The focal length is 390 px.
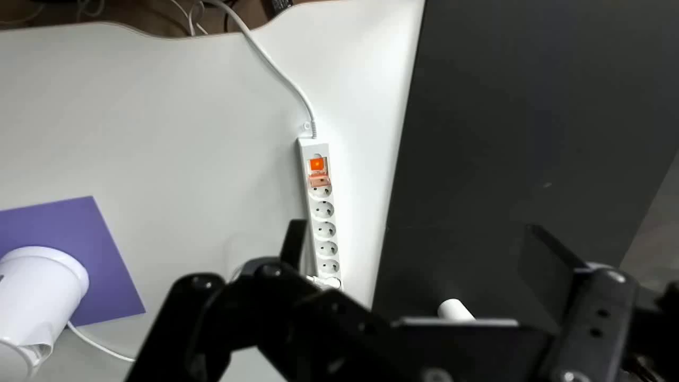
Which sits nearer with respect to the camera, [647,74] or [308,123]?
[308,123]

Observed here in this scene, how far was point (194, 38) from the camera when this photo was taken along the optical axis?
0.542 m

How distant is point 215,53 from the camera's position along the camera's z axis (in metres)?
0.557

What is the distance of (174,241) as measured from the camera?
68.4 cm

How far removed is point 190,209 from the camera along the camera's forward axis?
26.09 inches

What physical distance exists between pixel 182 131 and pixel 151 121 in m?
0.044

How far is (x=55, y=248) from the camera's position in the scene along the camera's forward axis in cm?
64.4

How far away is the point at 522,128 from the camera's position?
0.711 m

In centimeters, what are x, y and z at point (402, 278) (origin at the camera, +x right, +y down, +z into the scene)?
(13.1, 18.3, 83.5)

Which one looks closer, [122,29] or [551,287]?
[551,287]

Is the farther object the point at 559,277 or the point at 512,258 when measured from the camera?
the point at 512,258

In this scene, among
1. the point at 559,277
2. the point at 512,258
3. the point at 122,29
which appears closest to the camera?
the point at 559,277

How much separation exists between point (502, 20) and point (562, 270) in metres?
0.598

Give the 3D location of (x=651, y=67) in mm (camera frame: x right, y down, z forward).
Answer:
(553, -224, 696)

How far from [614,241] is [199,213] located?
2.914ft

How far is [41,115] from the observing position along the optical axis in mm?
546

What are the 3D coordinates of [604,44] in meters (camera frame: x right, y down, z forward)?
(0.447, -0.252, 0.663)

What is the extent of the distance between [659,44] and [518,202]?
14.08 inches

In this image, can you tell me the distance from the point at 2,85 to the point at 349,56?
0.475 m

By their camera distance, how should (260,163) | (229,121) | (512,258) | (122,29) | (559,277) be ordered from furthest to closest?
(512,258)
(260,163)
(229,121)
(122,29)
(559,277)

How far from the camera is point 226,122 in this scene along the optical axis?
606 millimetres

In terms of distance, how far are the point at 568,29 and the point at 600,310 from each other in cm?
69.6

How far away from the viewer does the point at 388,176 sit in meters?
0.712
